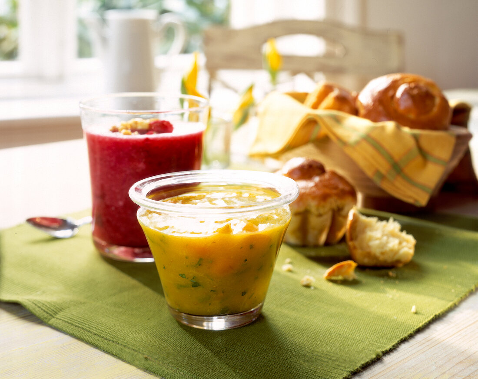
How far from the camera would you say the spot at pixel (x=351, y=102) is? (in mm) Approximately 769mm
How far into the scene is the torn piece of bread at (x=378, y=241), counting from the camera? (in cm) Approximately 62cm
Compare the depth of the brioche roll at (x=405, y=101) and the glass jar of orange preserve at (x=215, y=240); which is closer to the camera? The glass jar of orange preserve
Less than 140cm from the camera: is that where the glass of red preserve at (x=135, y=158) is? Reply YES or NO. YES
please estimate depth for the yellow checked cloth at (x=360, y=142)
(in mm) Approximately 715mm
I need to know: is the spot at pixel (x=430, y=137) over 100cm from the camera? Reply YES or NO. NO
